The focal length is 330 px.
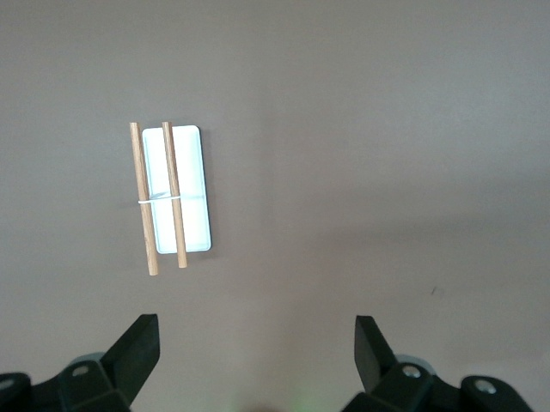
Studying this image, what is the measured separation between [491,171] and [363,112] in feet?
0.939

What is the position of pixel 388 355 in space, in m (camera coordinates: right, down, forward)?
(0.039, 0.051, 0.116)

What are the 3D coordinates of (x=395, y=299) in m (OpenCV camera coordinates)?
(0.246, 0.186, 0.691)

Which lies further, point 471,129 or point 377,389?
point 471,129

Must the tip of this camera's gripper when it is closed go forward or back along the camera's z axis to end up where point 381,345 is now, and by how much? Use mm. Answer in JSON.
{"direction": "back", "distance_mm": 42}

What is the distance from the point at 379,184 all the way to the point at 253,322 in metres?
0.381

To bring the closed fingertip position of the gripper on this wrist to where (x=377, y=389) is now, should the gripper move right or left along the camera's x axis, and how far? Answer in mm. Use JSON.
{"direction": "right", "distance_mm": 41}

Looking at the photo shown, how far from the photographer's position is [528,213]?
672 mm

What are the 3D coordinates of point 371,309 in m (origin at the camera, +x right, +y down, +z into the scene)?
(0.196, 0.208, 0.693)

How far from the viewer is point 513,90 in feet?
2.093

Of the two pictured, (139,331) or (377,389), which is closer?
(377,389)

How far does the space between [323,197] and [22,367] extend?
0.718 metres

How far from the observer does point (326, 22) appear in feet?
2.011

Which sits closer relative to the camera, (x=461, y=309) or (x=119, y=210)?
(x=119, y=210)

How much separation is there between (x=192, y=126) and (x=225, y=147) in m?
0.072

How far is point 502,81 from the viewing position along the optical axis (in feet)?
2.084

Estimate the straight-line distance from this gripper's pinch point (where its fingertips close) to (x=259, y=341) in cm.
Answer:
57.5

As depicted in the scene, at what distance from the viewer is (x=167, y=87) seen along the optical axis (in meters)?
0.622

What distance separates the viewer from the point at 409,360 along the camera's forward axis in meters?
0.698

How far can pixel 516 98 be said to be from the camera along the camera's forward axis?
0.640m

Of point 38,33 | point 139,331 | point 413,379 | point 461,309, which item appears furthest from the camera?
point 461,309

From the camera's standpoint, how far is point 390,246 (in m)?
0.675

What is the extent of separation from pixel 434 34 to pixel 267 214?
1.520 ft

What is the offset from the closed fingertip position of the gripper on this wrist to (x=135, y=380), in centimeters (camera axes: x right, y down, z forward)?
(-4.6, 0.5, -3.5)

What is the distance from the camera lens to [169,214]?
0.603 m

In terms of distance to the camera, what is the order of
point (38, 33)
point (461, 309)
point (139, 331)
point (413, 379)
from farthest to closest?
point (461, 309)
point (38, 33)
point (139, 331)
point (413, 379)

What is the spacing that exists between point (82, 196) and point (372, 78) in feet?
1.987
